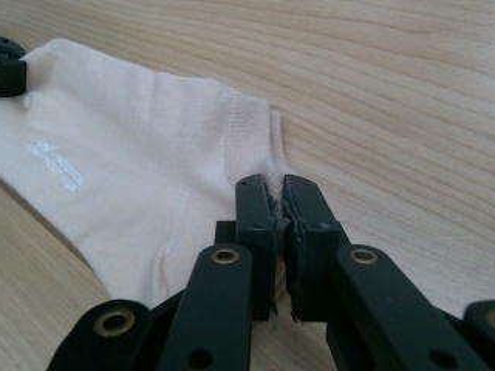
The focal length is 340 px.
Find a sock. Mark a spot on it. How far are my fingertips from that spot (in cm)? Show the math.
Where the fingertips would meet: pixel (273, 204), depth ≈ 11.2 cm
Sock: pixel (121, 186), depth ≈ 13.9 cm
Forward = object depth - fingertip depth = 13.9 - 11.2 = 2.7 cm
Right of the fingertips ≈ -6.1 cm
Down from the fingertips ≈ -0.6 cm
Distance = √(forward² + right² + down²) = √(2.7² + (-6.1)² + (-0.6)²) = 6.7 cm
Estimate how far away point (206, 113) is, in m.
0.141
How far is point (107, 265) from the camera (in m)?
0.111
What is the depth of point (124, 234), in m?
0.120
